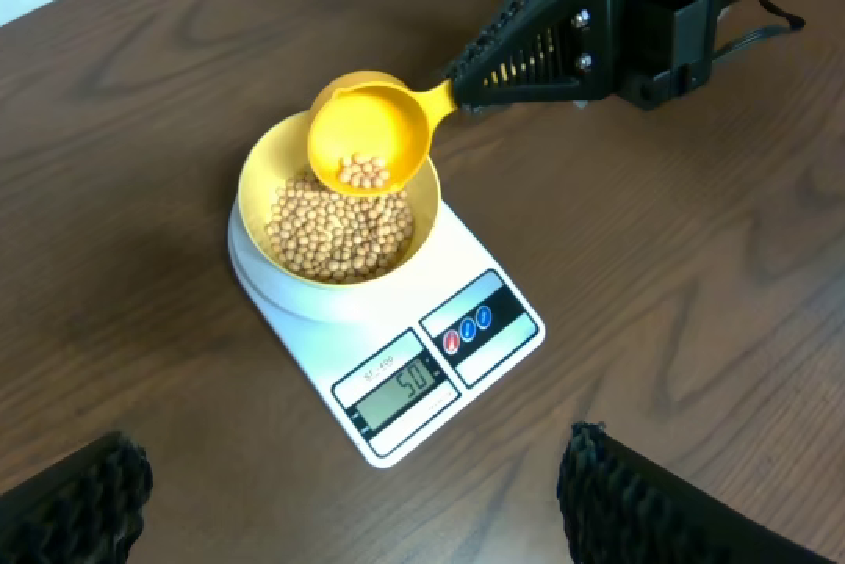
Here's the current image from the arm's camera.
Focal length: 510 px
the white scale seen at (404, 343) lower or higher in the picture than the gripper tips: higher
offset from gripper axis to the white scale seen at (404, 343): right: 30 mm / down: 112 mm
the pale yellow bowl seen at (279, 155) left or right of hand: left
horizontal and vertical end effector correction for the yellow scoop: right: 9 mm / up: 31 mm
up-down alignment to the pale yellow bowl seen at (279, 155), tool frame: up: 2 mm
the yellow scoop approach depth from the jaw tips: 209 mm
